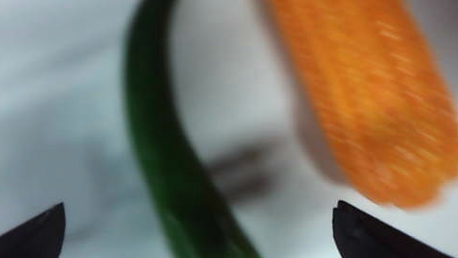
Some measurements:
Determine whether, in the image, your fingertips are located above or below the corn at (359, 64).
Below
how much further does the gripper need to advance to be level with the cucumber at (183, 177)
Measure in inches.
1 inch
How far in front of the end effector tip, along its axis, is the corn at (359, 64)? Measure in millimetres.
39 millimetres
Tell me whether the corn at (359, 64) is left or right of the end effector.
Right
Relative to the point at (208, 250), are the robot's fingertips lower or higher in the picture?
Higher
